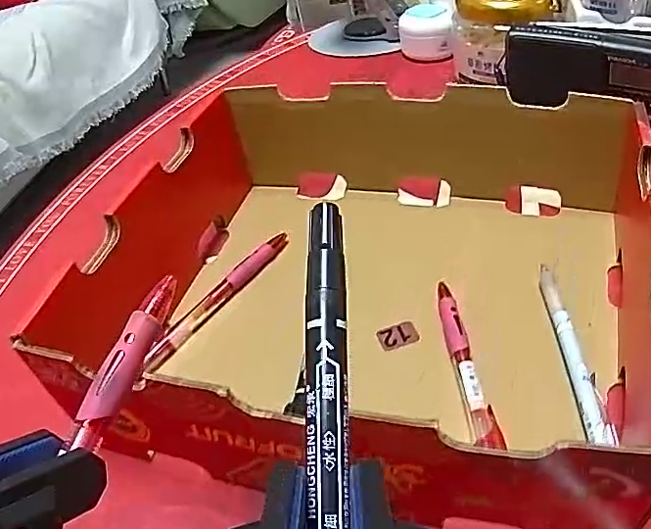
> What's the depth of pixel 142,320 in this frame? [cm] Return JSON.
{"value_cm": 17.7}
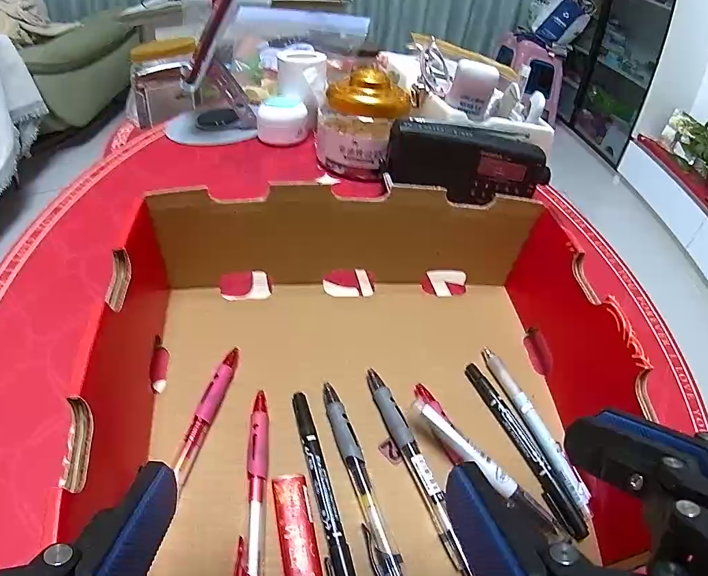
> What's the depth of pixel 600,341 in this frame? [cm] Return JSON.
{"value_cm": 22.8}
